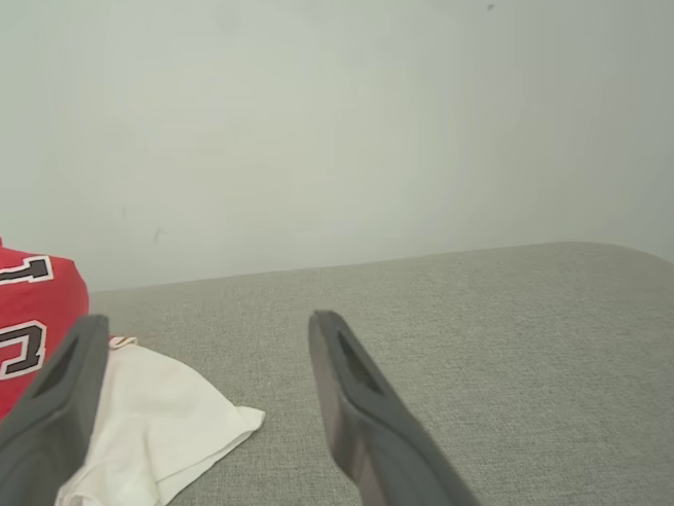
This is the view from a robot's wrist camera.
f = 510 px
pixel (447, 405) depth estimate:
282 mm
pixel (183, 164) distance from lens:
584 mm
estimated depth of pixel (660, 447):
261 mm
